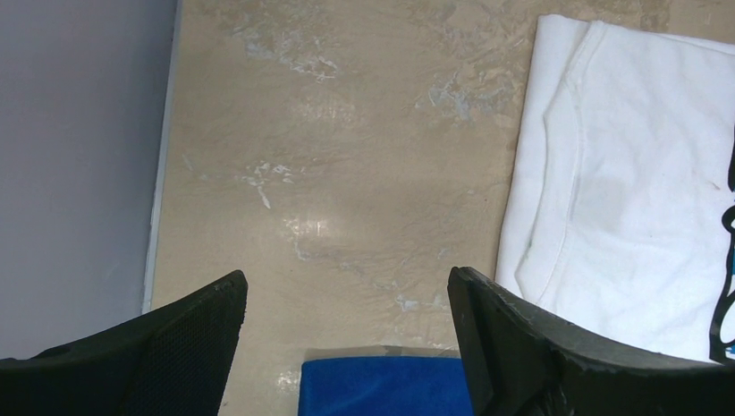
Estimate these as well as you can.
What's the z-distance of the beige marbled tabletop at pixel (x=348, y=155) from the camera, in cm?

I'd say 30.0 centimeters.

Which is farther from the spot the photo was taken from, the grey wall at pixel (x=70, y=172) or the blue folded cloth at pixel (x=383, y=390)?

It's the blue folded cloth.

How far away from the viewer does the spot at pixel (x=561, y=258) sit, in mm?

289 millimeters or so.

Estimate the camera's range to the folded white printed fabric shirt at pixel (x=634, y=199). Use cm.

It's 29.2 centimeters away.

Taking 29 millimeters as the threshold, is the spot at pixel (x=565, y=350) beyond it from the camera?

Yep.

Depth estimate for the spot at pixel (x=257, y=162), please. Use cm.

That's 29.6 centimeters.

